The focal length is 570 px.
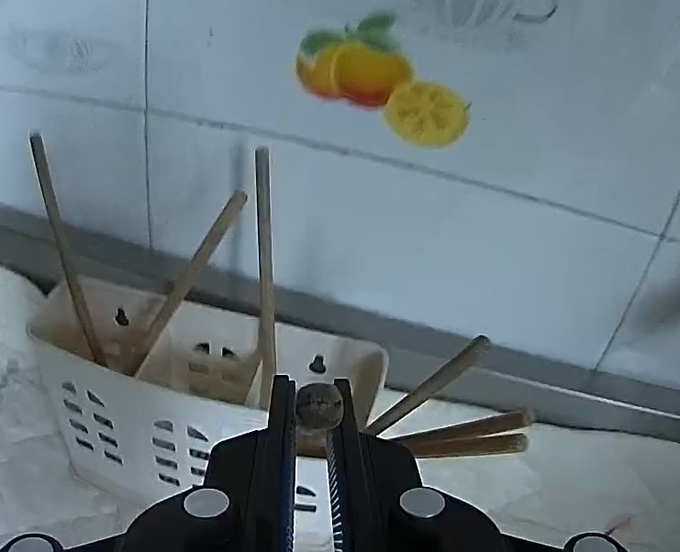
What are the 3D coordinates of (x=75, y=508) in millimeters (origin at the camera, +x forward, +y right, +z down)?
(335, -179, 162)

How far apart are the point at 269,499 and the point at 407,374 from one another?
30.1cm

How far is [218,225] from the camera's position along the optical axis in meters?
0.27

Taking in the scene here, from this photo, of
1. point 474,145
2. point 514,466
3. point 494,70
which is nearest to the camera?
point 494,70

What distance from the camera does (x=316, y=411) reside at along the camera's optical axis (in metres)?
0.11

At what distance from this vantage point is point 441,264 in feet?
1.14

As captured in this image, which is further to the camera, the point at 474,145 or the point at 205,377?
the point at 205,377

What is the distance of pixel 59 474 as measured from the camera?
352mm

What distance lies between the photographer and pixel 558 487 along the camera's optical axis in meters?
0.37

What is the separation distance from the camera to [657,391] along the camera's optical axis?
349mm

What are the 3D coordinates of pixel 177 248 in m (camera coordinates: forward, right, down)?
(0.396, -0.117, -0.019)

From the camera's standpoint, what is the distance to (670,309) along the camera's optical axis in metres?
0.32

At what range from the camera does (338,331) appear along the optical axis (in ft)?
1.22

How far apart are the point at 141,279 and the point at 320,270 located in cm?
12.9

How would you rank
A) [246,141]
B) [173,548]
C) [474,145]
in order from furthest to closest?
[246,141]
[474,145]
[173,548]

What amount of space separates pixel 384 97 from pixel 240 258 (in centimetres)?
15.2

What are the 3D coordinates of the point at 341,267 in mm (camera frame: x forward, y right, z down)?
(367, 1, -6)

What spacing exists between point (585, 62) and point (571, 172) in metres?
0.06

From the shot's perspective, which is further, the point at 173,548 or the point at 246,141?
the point at 246,141

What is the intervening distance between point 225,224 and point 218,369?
0.354ft

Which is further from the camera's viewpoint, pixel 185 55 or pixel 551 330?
pixel 551 330

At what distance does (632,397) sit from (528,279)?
120mm

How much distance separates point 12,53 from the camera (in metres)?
0.34
